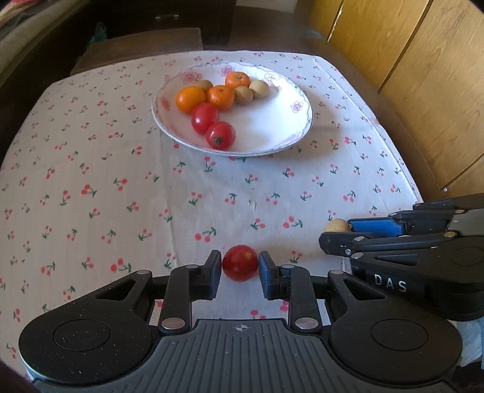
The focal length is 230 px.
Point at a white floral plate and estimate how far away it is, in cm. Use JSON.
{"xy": [281, 133], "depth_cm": 25.2}
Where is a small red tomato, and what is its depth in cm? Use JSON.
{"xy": [240, 262], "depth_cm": 14.7}
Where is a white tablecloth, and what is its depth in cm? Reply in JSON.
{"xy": [90, 169], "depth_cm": 20.7}
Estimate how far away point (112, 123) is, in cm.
24.4
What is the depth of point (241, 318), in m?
0.17
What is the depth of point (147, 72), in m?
0.31
